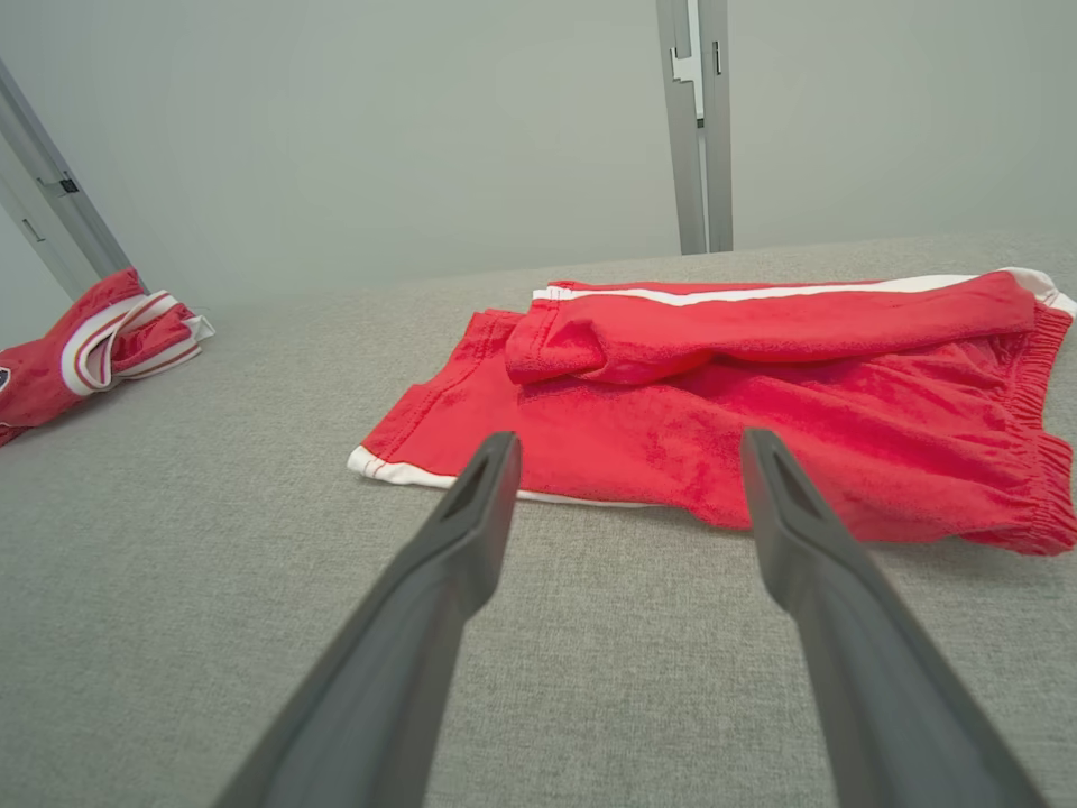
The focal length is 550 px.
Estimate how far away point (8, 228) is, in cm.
74.8
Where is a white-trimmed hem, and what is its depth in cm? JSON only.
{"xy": [393, 473], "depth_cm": 28.4}
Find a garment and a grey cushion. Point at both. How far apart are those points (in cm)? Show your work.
Garment: at (886, 372), depth ≈ 25.3 cm
Grey cushion: at (139, 562), depth ≈ 27.8 cm
Offset in the image plane ≈ 38.6 cm
Depth offset = 27.8 − 25.3 = 2.5 cm
Total distance = √(offset in the image plane² + depth offset²) = √(38.6² + 2.5²) = 38.7 cm
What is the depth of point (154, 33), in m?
0.720
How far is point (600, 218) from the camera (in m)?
0.781
